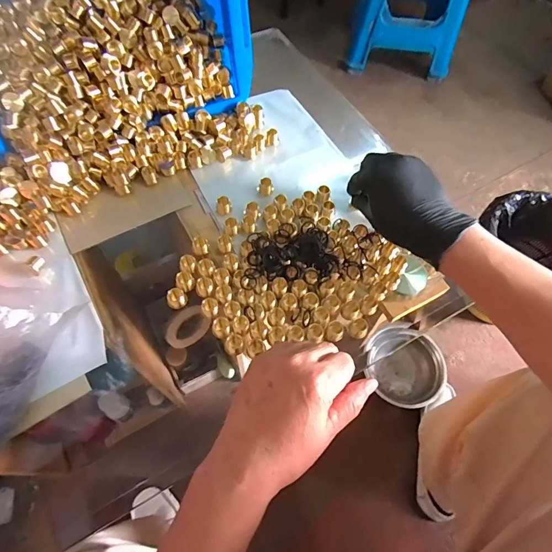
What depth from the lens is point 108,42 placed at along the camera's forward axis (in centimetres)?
46.8

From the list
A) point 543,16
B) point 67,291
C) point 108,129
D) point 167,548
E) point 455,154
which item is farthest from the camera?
point 543,16

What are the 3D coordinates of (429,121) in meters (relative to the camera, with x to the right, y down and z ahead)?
(0.517, -0.519, 1.244)

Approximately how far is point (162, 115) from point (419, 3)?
1.51 meters

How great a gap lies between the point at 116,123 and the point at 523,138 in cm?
130.0

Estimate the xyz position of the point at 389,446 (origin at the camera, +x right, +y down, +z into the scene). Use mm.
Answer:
(243, 365, 794)

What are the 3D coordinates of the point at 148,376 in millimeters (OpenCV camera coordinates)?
(-185, 146, 536)

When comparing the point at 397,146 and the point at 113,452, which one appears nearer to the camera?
the point at 113,452

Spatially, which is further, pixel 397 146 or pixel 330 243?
pixel 397 146

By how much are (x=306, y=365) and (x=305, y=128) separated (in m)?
0.41

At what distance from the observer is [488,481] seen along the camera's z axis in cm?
43.6

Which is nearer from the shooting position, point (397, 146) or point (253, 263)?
point (253, 263)

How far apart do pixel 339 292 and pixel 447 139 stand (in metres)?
1.05

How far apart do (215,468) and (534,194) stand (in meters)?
0.91

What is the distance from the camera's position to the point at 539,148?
1223 millimetres

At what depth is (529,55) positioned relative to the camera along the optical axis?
133.2 cm

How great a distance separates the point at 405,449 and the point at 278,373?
0.65m

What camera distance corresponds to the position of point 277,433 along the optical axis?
265 millimetres

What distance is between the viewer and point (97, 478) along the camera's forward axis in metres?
0.78

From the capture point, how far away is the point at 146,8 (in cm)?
48.5

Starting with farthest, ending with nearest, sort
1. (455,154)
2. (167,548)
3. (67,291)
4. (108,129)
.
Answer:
(455,154) > (108,129) > (67,291) > (167,548)

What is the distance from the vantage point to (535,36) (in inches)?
53.42

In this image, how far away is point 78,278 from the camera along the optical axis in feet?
1.41
